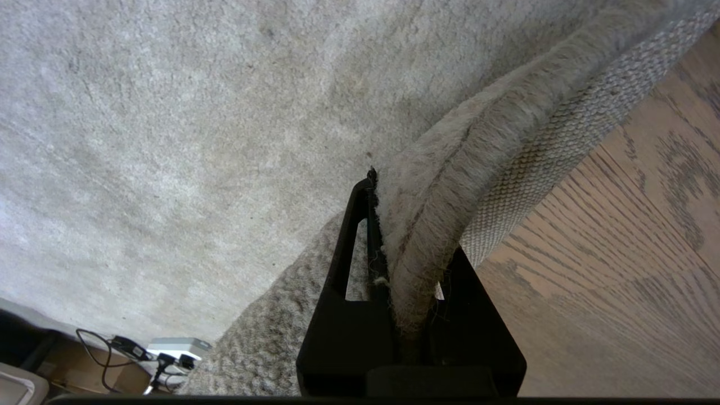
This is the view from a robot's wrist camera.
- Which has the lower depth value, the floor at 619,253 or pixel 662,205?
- Pixel 662,205
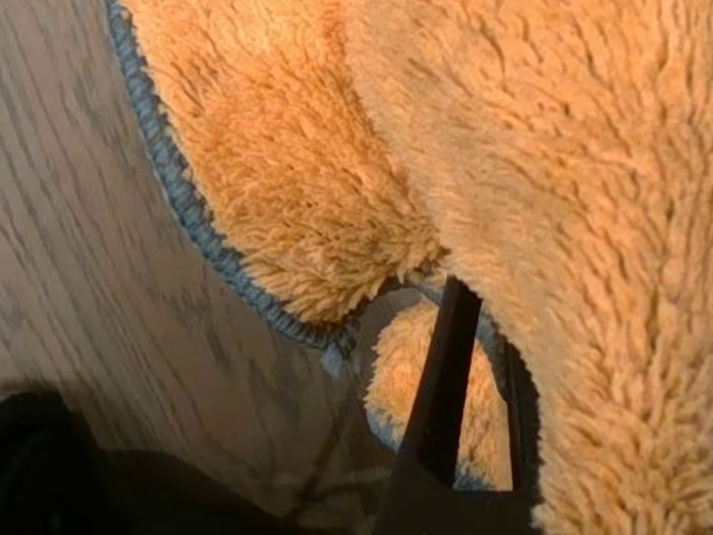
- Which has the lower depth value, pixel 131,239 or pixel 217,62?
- Pixel 217,62
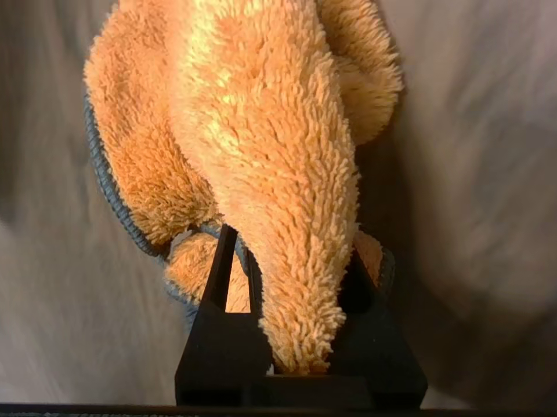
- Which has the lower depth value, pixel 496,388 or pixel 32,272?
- Pixel 496,388
